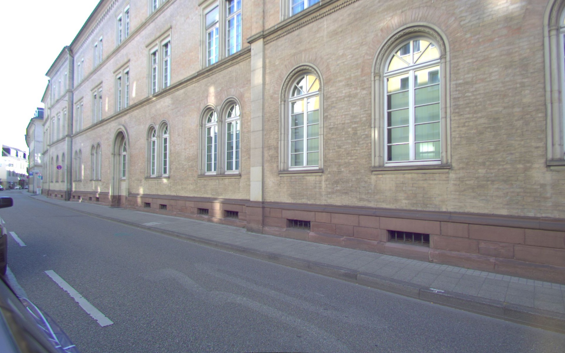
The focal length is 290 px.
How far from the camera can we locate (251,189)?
974cm

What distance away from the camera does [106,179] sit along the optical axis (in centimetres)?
2030

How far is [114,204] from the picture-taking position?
19.4 meters

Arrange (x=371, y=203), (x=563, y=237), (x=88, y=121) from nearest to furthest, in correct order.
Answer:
(x=563, y=237) → (x=371, y=203) → (x=88, y=121)

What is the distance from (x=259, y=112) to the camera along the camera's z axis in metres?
8.95

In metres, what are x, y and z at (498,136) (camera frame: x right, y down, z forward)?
(3.71, -0.64, 4.93)

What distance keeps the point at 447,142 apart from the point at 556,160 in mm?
1533

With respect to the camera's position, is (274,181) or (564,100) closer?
(564,100)

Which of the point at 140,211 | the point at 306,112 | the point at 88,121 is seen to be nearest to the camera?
the point at 306,112

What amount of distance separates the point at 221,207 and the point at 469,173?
782 cm

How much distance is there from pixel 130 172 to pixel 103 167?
5.37 m

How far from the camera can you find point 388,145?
21.3 feet

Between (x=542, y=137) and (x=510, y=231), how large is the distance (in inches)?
59.1

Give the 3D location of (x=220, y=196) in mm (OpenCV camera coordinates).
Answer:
(-2152, 761, 10910)

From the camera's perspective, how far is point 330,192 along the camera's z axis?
723 cm

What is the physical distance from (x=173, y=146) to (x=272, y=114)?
684 centimetres

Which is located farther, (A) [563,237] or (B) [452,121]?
(B) [452,121]

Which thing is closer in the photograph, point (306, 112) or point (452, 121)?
point (452, 121)

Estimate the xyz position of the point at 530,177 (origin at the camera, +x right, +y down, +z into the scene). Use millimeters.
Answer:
(3997, 32, 4651)

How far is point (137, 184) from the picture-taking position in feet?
54.1

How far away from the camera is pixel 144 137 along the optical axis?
15937 mm

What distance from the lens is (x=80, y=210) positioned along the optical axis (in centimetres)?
1804

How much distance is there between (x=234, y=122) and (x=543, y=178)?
872 cm
